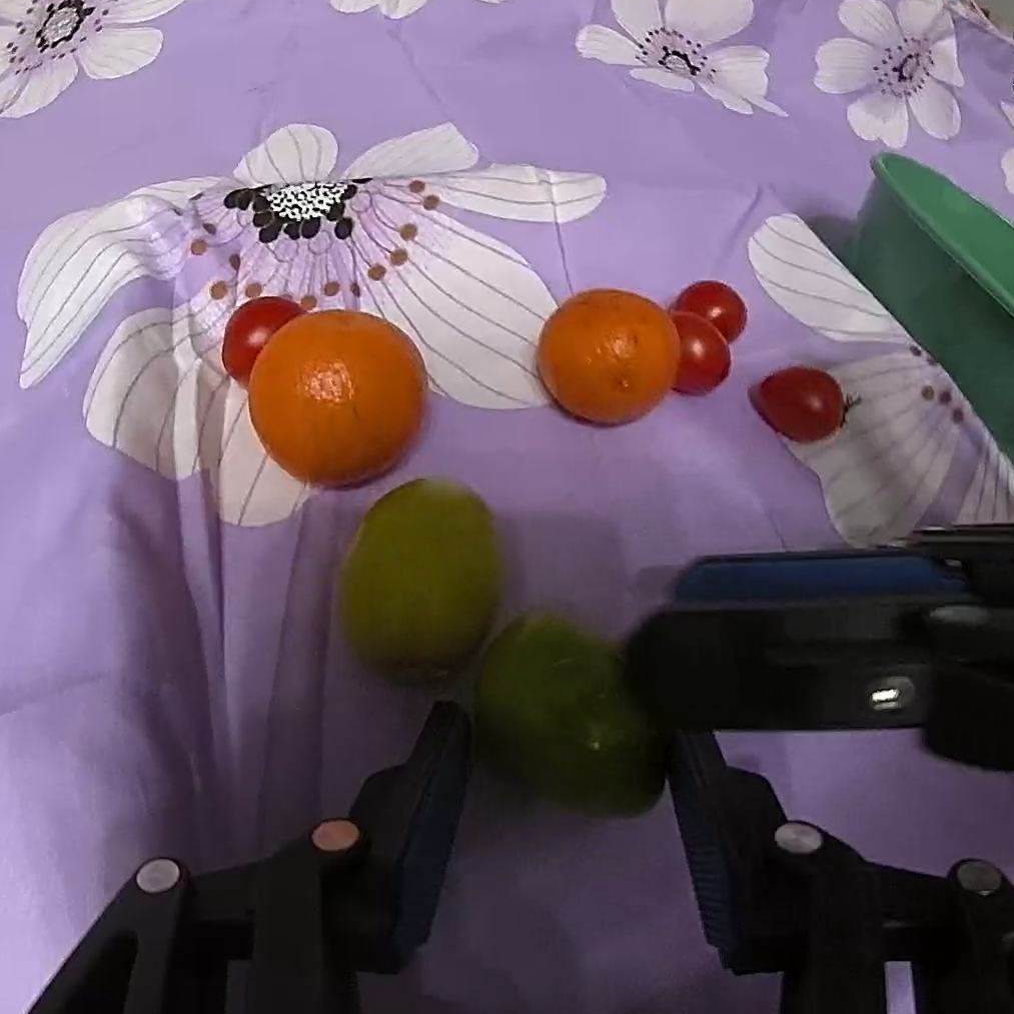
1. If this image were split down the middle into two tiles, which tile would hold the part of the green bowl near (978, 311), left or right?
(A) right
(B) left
(A) right
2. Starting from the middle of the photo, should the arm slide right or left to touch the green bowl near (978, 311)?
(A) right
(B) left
(A) right
